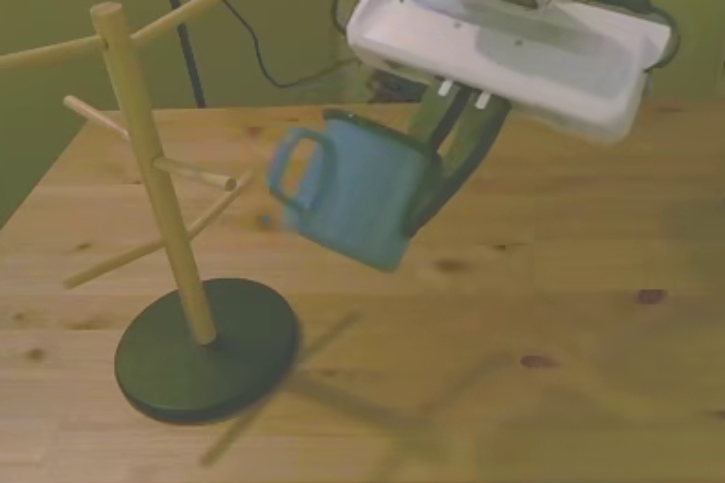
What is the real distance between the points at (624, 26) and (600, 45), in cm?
1.7
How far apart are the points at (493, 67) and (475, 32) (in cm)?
3.0
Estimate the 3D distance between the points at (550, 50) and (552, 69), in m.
0.013
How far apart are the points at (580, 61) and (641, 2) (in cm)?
5.9
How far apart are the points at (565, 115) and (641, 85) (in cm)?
4.9
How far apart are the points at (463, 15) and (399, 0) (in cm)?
4.8
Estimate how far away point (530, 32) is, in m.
0.461
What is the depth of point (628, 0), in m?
0.460
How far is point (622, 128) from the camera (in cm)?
43.6
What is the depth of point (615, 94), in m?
0.425
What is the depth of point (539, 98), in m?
0.442
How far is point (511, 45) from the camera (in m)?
0.459
